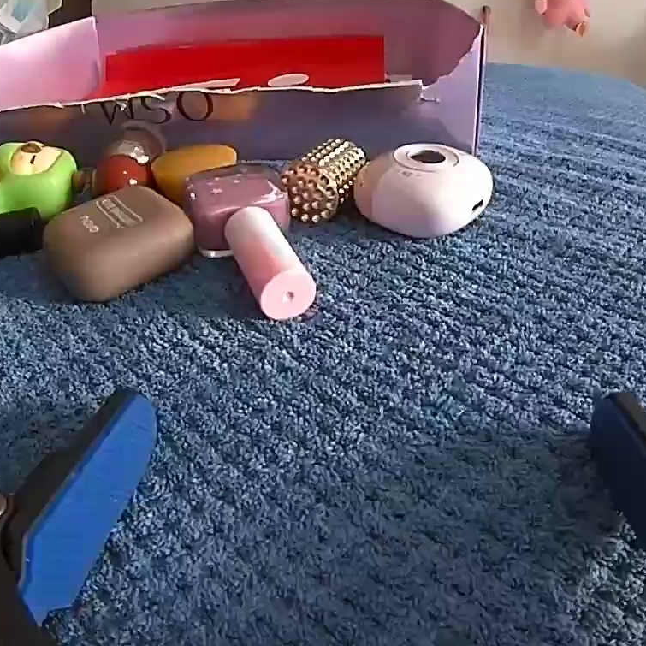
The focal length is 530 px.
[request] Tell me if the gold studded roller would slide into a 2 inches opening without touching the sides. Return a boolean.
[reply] True
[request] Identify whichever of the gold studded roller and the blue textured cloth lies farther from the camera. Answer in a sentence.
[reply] From the camera's viewpoint, the farther of the gold studded roller and the blue textured cloth is the gold studded roller.
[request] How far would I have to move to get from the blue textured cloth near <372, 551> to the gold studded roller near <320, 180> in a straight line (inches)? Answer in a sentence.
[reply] The real-world distance between the blue textured cloth near <372, 551> and the gold studded roller near <320, 180> is approximately 5.2 inches.
